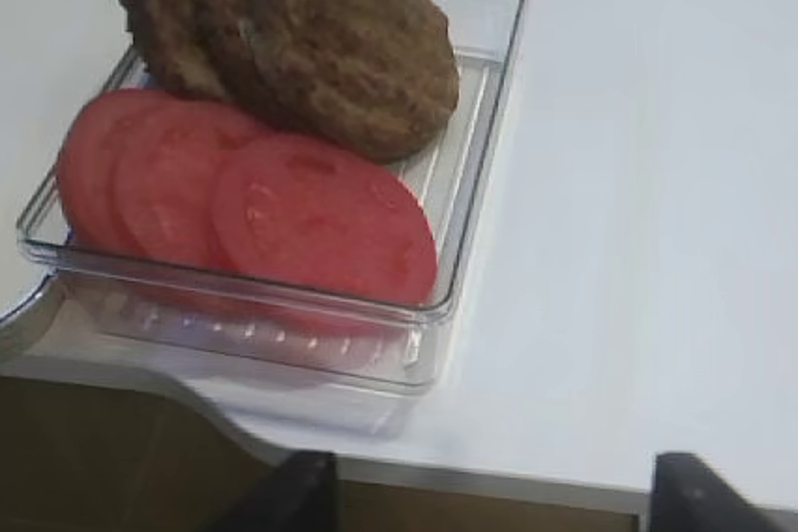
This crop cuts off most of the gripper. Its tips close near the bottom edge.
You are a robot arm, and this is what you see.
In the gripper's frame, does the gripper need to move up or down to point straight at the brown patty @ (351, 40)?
It's up.
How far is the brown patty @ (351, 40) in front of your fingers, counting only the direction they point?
Roughly 10.2 in.
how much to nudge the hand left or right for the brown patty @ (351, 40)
From here, 2.1 in left.
